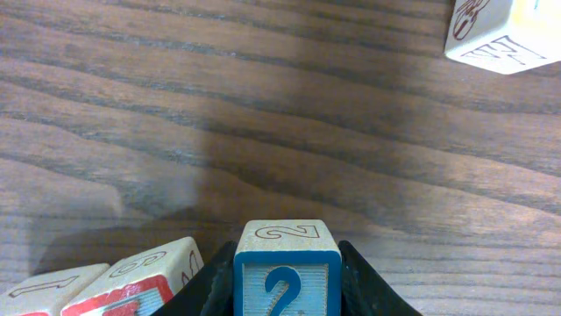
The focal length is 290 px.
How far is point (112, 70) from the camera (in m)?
0.100
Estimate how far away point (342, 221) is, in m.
0.109
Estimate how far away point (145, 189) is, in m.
0.103
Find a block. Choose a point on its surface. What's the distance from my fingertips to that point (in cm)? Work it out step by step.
Where the fingertips would meet: pixel (279, 259), depth ≈ 9.5 cm
Block: pixel (287, 259), depth ≈ 7.6 cm
Forward = object depth - fingertip depth = 7.6 - 9.5 = -1.9 cm
Right of the fingertips ≈ 0.2 cm
Down from the fingertips ≈ -0.7 cm
Straight-line distance = √(forward² + right² + down²) = √((-1.9)² + 0.2² + (-0.7)²) = 2.0 cm
